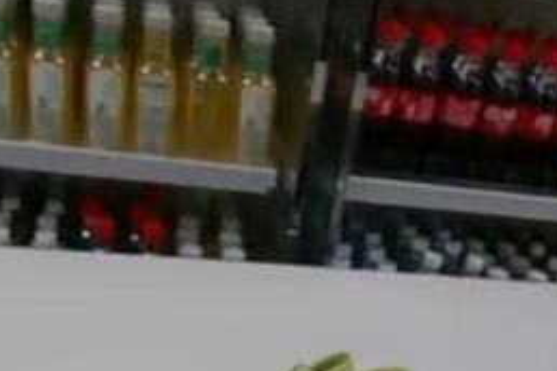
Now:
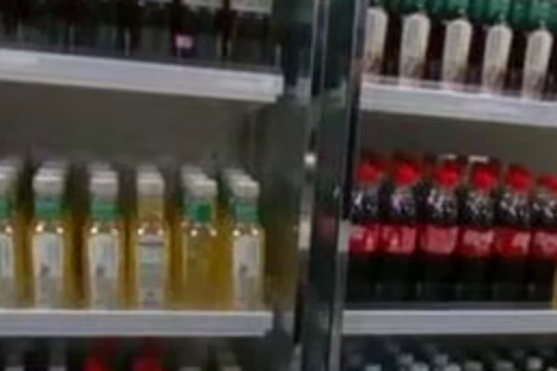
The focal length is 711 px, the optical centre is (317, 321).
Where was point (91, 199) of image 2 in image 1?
[95, 28]
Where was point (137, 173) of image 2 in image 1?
[145, 4]
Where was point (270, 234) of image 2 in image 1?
[282, 86]
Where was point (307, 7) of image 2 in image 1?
out of view
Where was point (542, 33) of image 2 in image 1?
out of view
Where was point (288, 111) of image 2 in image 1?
out of view
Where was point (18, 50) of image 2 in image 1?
out of view
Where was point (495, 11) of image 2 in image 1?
out of view
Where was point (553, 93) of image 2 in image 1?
out of view
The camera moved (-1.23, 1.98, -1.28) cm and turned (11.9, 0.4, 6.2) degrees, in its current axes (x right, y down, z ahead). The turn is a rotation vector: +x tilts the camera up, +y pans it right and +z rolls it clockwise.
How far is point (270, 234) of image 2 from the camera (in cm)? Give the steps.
Same point in image 1: (282, 86)
Lens distortion: small
With the camera's turn undone = (282, 86) rotated by (-11.9, -0.4, -6.2) degrees = (262, 246)
Disparity in y = 246 - 234 = 12 px
Pixels from centre = 246 - 321 = -75 px
Depth = (focal length * move down - pixels from centre * move ahead) / disparity = (711 * 1.98 - (-75) * (-1.28)) / 12 = (1407.78 - 96) / 12 = 1311.78 / 12 = 109.3 cm
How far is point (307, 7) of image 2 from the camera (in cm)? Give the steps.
Same point in image 1: out of view, so can't triangulate
Depth by eye: about 95.5 cm
